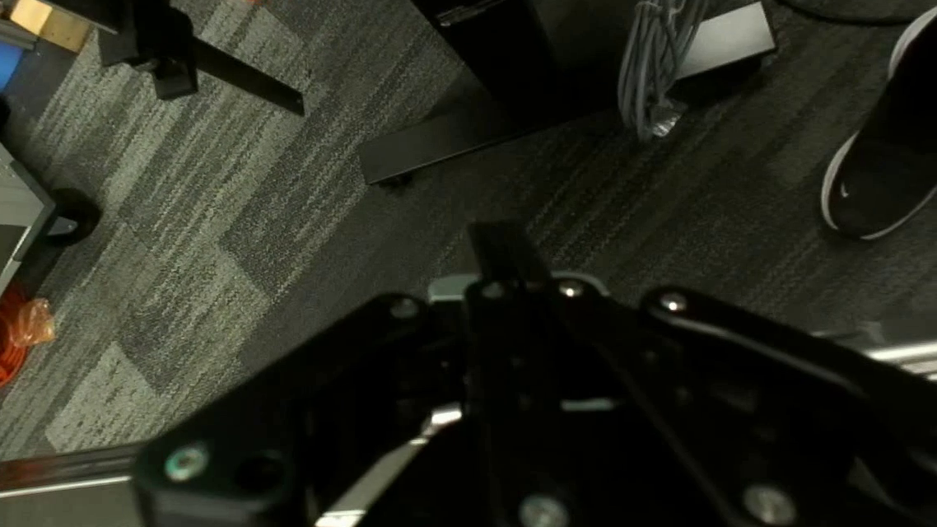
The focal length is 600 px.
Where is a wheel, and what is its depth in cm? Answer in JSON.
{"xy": [76, 218], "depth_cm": 129.8}
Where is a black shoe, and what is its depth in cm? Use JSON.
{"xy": [880, 141], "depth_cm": 82.7}
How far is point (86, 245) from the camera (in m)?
1.348
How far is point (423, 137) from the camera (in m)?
1.029
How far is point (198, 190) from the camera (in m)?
1.250
